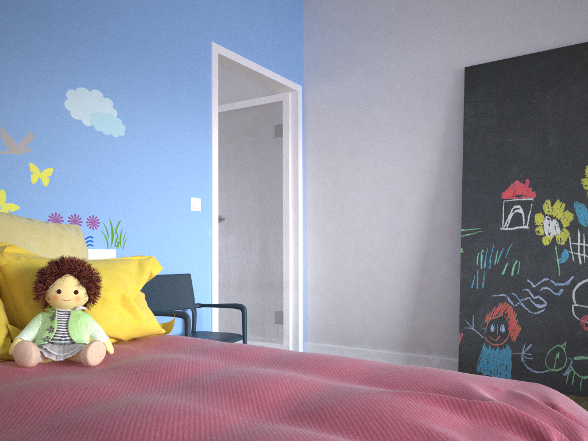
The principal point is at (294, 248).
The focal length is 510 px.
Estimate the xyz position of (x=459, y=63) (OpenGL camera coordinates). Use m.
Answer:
(1.11, 1.24, -3.40)

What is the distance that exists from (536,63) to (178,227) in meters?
2.38

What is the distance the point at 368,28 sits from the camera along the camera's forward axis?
378cm

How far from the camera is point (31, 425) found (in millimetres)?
957

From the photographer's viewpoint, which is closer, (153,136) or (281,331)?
(153,136)

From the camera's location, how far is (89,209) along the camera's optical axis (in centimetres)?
249

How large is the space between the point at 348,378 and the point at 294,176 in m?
2.85

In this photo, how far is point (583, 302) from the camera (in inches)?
111

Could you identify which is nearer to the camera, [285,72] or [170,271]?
[170,271]

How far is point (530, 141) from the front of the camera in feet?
10.1

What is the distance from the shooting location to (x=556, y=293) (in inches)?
114

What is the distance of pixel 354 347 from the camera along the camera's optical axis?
382 centimetres

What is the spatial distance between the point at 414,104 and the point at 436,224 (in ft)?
2.83

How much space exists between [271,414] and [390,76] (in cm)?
317

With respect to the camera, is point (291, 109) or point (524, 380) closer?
point (524, 380)

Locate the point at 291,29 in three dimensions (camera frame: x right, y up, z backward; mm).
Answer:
(-16, 1710, -3972)

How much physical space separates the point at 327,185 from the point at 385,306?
3.42 ft

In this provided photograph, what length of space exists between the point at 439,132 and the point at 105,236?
7.44 feet

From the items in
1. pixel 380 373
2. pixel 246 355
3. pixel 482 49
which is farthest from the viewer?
pixel 482 49

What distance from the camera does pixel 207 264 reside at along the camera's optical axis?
3165mm

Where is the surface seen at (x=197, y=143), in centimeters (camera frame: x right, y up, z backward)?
(-59, 64, -311)

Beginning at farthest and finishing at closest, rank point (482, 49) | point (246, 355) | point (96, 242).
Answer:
point (482, 49) → point (96, 242) → point (246, 355)

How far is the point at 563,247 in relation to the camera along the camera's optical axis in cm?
291
